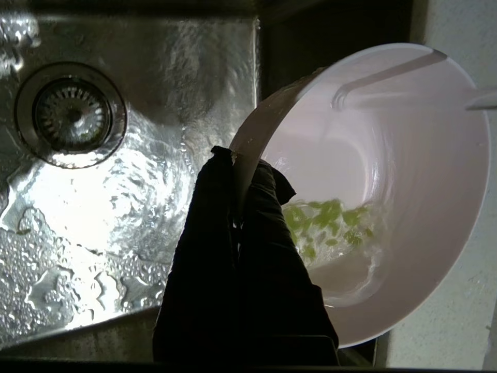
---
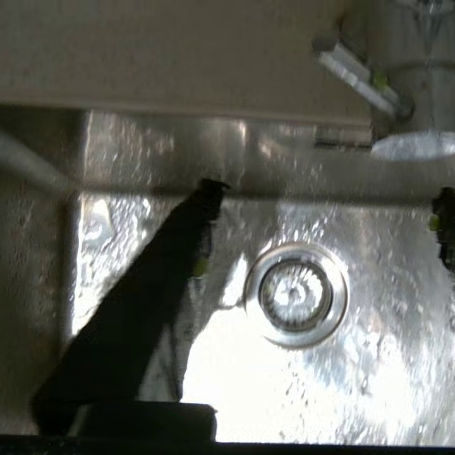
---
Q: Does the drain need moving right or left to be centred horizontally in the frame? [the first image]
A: right
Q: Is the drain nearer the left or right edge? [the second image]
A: right
